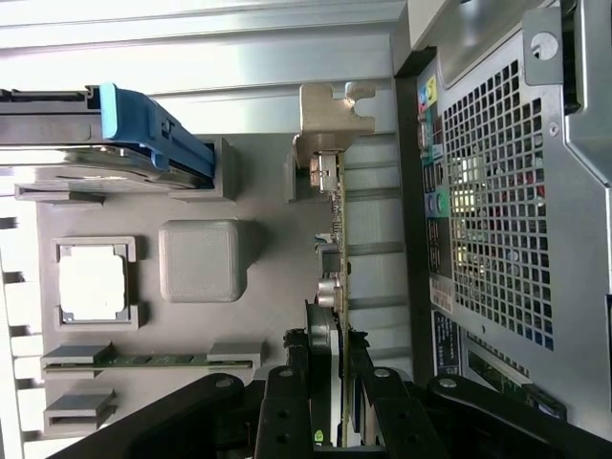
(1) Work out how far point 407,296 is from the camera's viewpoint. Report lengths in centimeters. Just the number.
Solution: 26.8
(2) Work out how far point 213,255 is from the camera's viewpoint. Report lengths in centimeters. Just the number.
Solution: 12.9
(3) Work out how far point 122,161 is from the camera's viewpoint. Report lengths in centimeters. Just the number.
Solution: 13.3
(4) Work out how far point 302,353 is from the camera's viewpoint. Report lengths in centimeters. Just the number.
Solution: 12.9
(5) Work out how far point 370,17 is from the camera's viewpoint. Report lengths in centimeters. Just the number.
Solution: 26.8
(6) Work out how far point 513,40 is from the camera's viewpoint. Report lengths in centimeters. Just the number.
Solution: 14.6
